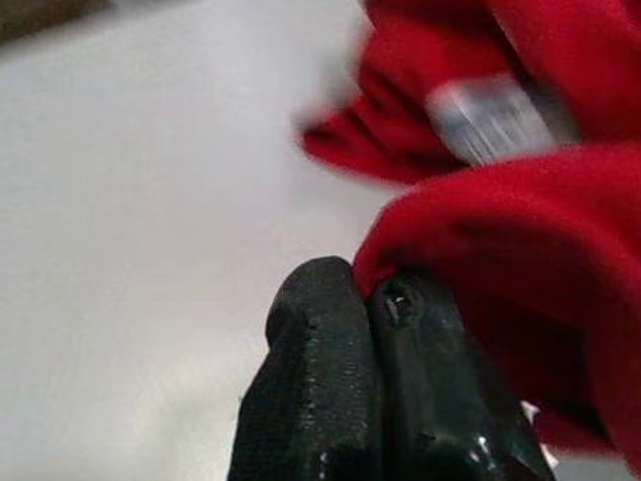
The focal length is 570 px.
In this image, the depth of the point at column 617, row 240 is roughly 8 cm.
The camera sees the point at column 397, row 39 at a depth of 25 cm.
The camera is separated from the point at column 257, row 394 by 6 cm.
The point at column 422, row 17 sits 25 cm from the camera.
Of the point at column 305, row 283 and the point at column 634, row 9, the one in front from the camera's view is the point at column 305, row 283.
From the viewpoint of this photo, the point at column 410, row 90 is 23 cm away.
